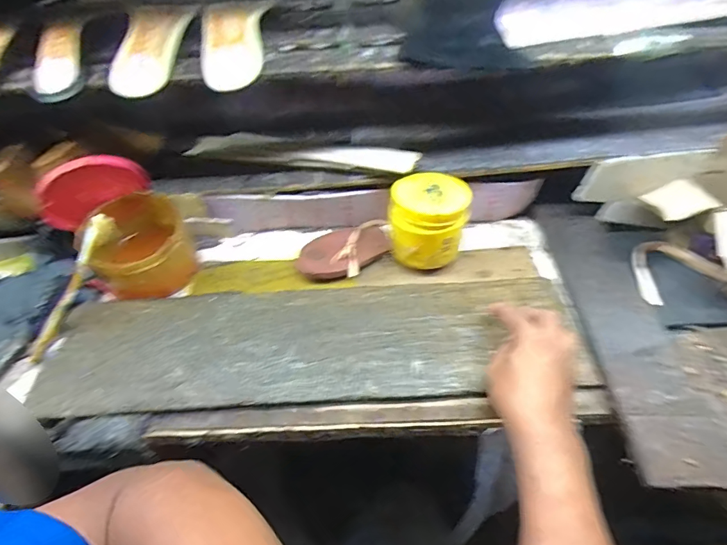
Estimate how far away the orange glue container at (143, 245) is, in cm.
55.8
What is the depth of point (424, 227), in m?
0.520
